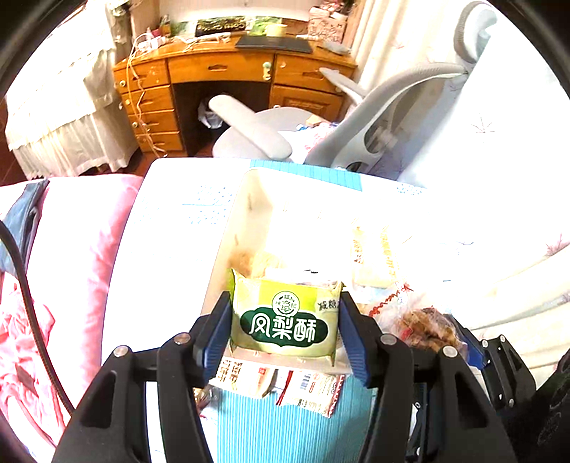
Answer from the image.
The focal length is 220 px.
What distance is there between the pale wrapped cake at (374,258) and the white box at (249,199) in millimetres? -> 203 mm
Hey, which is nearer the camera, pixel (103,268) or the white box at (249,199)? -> the white box at (249,199)
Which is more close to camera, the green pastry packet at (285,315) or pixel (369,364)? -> pixel (369,364)
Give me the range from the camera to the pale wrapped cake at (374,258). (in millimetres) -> 288 mm
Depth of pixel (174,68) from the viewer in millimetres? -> 645 mm
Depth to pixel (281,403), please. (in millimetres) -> 234 mm
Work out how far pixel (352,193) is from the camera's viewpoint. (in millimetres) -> 290 mm
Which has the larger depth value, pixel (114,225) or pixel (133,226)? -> pixel (114,225)
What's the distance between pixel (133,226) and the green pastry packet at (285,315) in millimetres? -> 344 mm
